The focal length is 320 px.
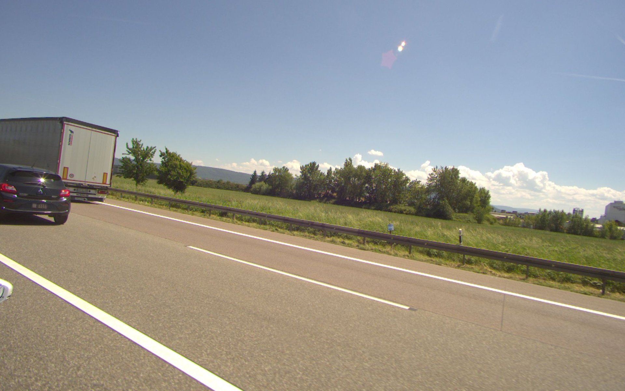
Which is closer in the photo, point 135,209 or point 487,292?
point 487,292

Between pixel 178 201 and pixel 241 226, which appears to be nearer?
pixel 241 226

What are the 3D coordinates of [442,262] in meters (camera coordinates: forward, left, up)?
(12.04, -4.82, -2.11)

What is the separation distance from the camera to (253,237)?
12214 millimetres

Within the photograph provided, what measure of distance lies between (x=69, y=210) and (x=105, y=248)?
2047mm

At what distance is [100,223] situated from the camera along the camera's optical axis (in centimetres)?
1060

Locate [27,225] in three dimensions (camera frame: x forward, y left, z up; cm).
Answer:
(846, 754, -53)

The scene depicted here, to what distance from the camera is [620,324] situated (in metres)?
6.37

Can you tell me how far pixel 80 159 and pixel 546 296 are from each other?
63.0 ft

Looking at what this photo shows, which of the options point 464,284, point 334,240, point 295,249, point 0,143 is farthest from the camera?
point 0,143

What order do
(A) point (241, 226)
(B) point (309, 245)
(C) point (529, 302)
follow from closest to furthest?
(C) point (529, 302) < (B) point (309, 245) < (A) point (241, 226)

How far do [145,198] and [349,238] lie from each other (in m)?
18.1

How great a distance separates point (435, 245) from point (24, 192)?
12.5 meters

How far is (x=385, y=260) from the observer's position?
1103 centimetres

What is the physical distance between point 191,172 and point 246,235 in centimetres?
1987

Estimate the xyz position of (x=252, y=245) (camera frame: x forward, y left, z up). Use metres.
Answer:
(10.21, 1.95, -1.26)

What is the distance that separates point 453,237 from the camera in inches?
601

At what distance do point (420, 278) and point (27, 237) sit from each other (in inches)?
362

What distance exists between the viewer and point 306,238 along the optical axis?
14603mm

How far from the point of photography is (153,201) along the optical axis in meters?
22.4

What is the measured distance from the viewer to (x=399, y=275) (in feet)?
28.1

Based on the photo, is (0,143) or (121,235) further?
(0,143)

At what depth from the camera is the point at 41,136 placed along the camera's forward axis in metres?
16.7
